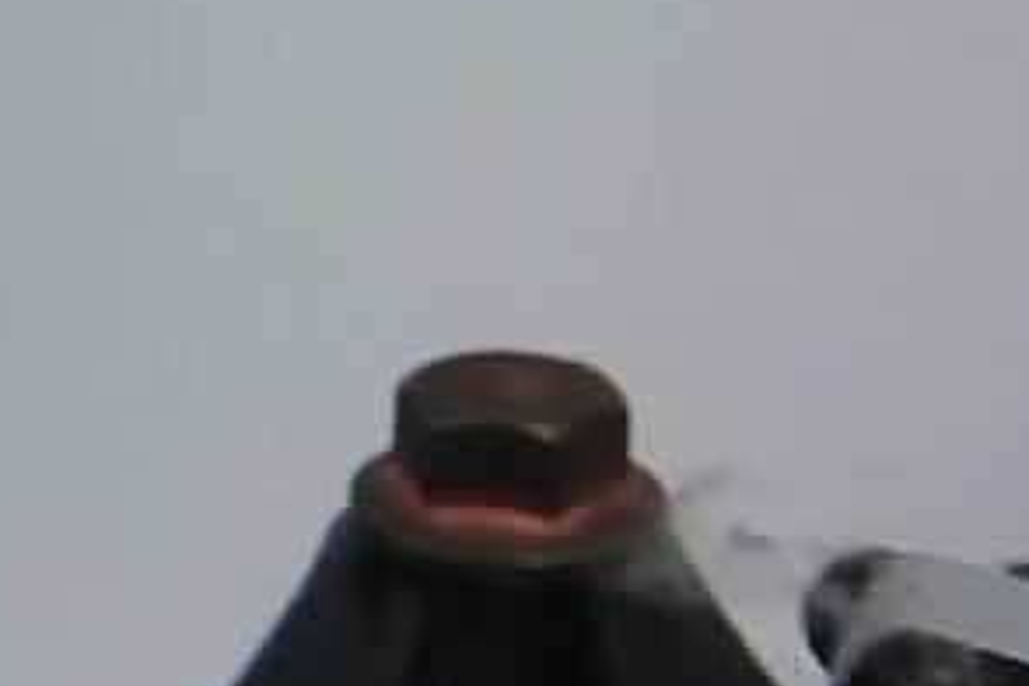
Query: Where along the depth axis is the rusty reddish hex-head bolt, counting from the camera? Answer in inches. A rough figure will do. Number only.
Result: 4
